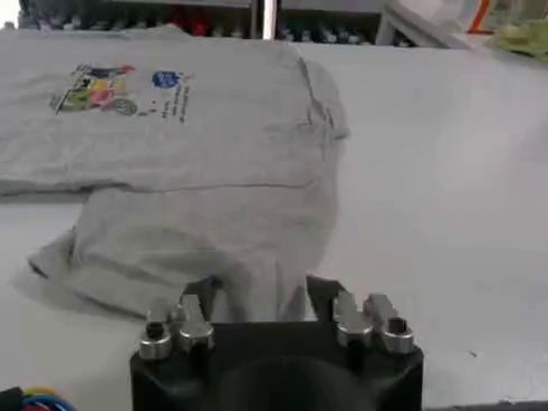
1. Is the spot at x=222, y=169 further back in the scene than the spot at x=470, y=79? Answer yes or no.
no
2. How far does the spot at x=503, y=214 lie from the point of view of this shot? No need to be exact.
12 inches
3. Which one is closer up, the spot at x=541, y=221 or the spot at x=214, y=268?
the spot at x=214, y=268
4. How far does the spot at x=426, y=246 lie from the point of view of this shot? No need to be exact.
11 inches
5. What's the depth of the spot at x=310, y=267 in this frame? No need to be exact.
10 inches
